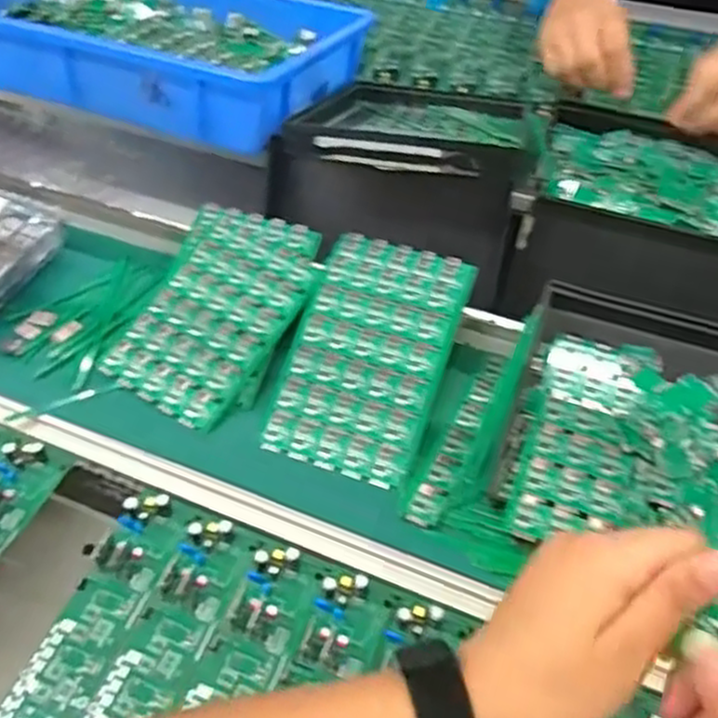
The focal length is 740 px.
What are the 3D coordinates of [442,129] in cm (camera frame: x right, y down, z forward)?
(7.8, -21.7, 69.8)

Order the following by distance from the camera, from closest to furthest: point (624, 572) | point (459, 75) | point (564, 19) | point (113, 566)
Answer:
point (624, 572)
point (113, 566)
point (564, 19)
point (459, 75)

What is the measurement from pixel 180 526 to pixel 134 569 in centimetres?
4.0

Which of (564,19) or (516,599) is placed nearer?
(516,599)

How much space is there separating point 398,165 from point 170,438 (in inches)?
10.88

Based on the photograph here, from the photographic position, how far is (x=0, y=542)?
0.499 meters

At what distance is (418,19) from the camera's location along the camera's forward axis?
39.05 inches

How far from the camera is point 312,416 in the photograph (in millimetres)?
546

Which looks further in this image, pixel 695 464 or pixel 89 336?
pixel 89 336

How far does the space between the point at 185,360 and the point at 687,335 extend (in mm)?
370

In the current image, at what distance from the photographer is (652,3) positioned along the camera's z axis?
3.620ft

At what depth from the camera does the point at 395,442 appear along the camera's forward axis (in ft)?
1.754

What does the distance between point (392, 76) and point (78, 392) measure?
0.549 m

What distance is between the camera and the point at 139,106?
678mm

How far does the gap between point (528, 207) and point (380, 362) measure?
0.198m

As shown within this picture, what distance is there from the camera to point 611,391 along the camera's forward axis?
52.8 cm

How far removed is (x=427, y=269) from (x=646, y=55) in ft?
1.853

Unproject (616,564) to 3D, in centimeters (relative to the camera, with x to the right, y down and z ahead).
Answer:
(9.6, 7.6, 29.1)

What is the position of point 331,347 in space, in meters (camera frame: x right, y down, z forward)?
(-0.021, -0.009, 0.565)

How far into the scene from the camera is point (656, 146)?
0.758m

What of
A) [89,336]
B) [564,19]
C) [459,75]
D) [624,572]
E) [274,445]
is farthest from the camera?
[459,75]

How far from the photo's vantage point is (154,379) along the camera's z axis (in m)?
0.563

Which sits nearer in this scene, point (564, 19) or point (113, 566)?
point (113, 566)
